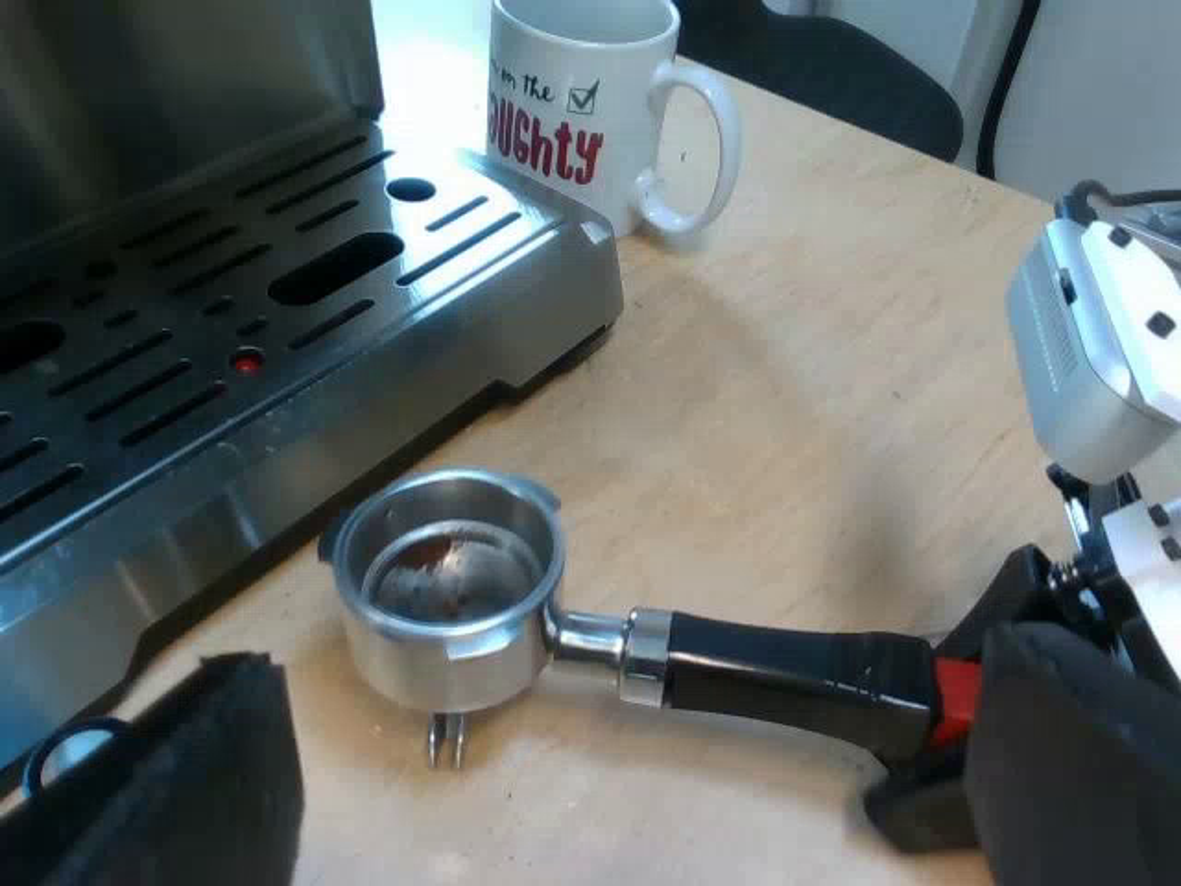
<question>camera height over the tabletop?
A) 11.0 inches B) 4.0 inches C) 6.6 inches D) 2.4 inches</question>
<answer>A)</answer>
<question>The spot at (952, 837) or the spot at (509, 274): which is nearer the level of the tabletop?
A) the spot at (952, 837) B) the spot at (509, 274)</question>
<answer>A)</answer>
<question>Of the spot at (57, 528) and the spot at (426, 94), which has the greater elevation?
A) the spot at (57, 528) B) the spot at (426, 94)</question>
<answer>A)</answer>
